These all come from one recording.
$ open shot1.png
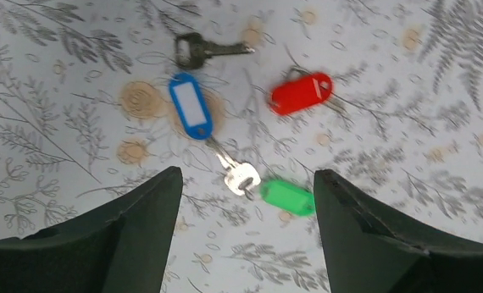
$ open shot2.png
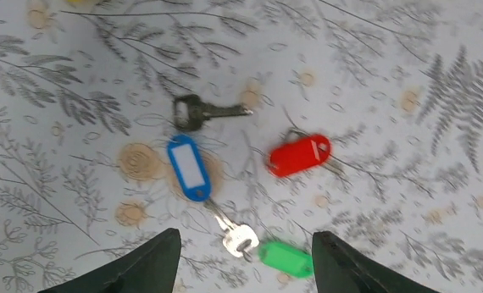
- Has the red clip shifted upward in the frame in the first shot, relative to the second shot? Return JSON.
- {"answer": "yes"}
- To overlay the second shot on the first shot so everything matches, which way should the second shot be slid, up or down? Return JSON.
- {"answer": "up"}
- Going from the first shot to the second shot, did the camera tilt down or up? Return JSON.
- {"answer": "up"}
